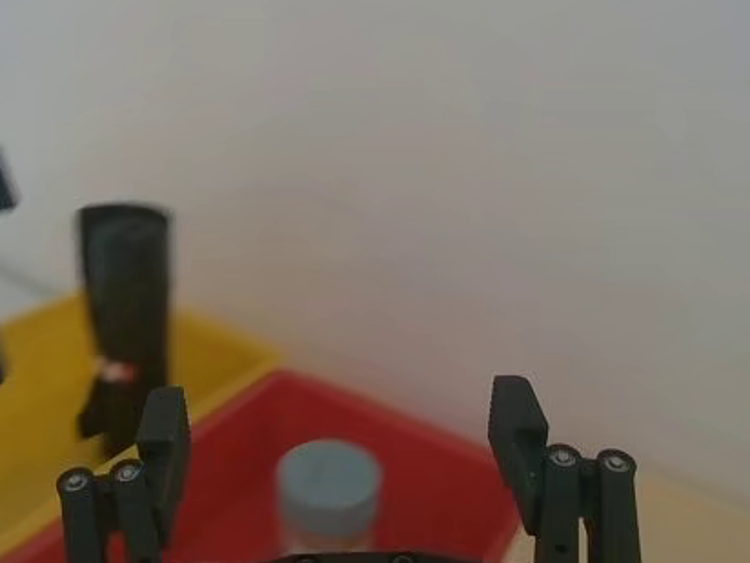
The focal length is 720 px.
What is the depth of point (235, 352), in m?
0.48
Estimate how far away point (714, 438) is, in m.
0.36
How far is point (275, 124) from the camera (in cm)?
46.5
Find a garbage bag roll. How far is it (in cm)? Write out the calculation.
Location: (128, 308)
Opposite edges: (91, 330), (168, 330)
Span in the image = 168 − 91 = 77 px
True span ≈ 4.4 cm
Depth = focal length × true span / span in the image = 720 × 4.4 / 77 = 41.1 cm
